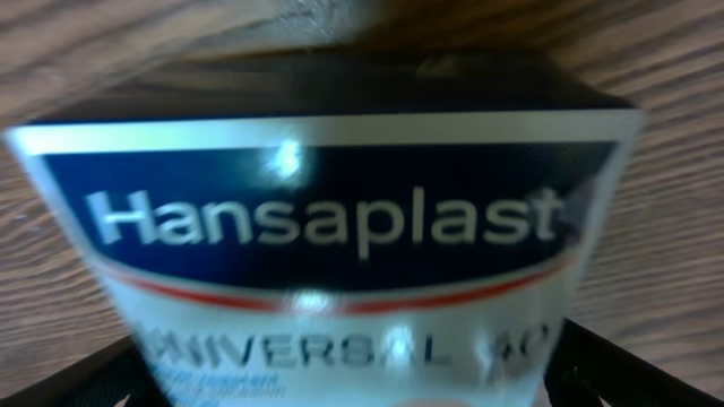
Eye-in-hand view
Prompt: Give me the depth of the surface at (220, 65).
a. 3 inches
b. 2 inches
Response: a

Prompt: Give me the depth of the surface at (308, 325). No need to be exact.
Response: 2 inches

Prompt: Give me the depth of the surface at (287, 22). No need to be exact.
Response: 3 inches

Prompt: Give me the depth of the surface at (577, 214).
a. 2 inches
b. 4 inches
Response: a

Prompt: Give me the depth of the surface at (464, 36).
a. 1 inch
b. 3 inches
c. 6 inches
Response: b

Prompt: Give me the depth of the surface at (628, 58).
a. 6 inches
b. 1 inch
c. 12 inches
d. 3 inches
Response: d

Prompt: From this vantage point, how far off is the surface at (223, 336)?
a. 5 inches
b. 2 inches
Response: b

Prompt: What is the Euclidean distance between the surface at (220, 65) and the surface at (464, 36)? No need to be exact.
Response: 2 inches

